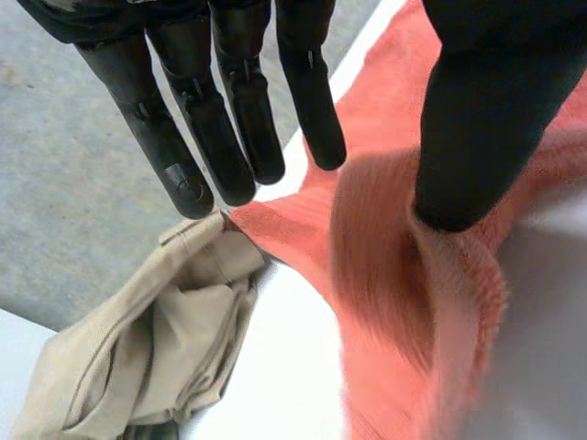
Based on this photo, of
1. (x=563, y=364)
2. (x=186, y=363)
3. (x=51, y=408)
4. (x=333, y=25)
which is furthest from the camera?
(x=333, y=25)

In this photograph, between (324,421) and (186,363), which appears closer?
(324,421)

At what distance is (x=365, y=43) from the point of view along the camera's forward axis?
1.901 feet

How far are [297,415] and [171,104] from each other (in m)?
0.531

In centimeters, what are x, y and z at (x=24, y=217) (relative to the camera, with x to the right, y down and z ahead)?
(-42.3, -0.8, 55.9)

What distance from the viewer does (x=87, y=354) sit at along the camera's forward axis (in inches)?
9.55

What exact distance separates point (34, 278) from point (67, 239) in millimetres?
81

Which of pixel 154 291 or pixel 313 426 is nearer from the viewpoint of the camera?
pixel 313 426

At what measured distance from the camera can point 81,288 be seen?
1.971ft

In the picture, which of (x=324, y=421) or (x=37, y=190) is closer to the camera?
(x=324, y=421)

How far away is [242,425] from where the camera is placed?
0.248m

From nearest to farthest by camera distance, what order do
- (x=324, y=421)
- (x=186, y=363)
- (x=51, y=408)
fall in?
(x=324, y=421) → (x=51, y=408) → (x=186, y=363)

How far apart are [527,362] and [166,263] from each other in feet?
0.778

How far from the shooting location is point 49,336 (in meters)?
0.568

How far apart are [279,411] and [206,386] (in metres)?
0.103

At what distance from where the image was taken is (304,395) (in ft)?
0.692

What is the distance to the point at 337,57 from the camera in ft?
2.148

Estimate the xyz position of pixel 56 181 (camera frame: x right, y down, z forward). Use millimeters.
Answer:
(-375, -65, 563)

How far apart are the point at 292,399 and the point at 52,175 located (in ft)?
1.772

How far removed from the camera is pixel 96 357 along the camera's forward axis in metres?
0.240

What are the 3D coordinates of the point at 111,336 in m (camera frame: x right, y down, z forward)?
(-0.125, 0.078, 0.245)

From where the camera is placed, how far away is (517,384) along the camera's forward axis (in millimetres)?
120
